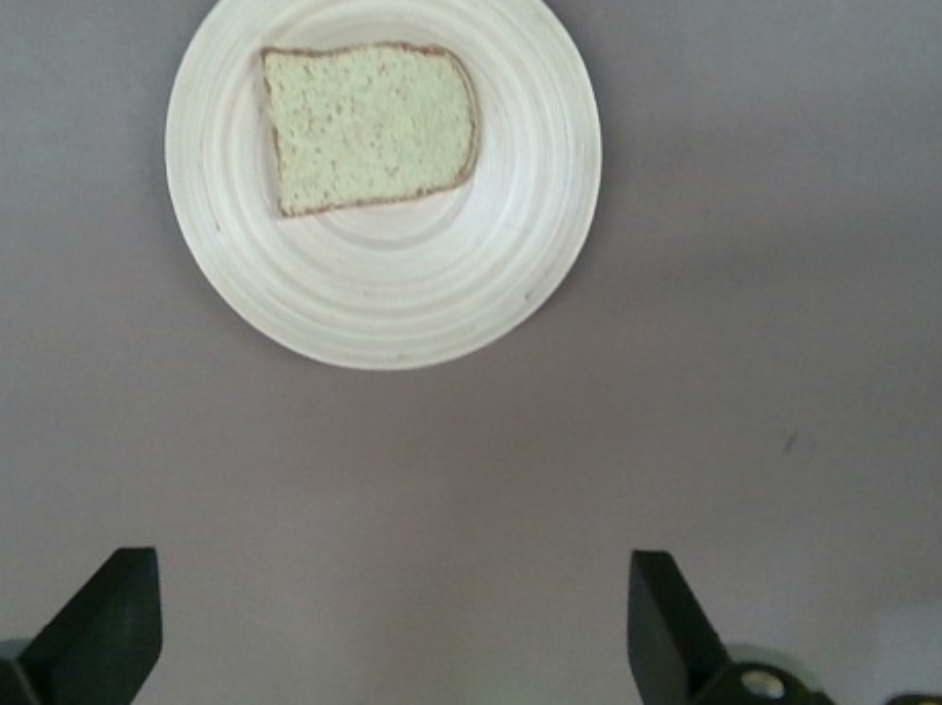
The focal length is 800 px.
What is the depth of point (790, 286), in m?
0.628
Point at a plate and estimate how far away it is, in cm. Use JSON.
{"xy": [404, 286], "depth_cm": 59.2}
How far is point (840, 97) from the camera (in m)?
0.596
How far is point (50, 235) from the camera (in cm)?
59.2
